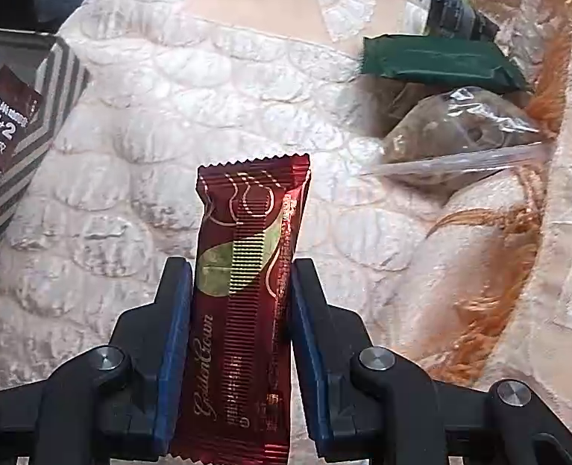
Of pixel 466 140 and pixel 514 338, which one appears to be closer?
pixel 514 338

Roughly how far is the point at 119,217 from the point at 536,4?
261 mm

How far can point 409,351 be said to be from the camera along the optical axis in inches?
6.31

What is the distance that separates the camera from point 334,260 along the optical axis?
19.3 cm

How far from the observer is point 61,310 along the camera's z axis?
0.619 ft

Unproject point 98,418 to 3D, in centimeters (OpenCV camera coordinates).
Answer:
(-3.0, 3.2, 6.7)

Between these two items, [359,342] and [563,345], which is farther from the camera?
[563,345]

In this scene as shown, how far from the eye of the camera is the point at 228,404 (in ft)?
0.341

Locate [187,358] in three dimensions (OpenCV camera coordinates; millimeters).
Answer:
(-23, 32, 109)

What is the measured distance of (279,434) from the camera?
3.97 inches

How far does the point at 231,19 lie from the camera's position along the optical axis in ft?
0.826

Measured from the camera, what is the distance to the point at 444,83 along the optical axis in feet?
0.707

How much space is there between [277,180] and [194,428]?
0.220 ft

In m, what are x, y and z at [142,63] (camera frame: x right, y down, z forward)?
(-0.077, -0.091, 0.229)

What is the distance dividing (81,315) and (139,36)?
165mm

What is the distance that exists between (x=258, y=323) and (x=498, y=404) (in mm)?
58

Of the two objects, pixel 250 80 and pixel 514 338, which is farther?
pixel 250 80

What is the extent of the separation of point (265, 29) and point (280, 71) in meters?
0.035

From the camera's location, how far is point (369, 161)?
22.3 cm

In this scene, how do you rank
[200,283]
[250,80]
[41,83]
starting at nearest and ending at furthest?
[200,283] → [41,83] → [250,80]

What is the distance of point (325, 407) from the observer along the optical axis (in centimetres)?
7.5

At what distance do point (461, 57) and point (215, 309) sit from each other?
0.192 metres

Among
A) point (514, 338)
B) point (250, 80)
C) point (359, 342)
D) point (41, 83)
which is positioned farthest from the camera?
point (250, 80)
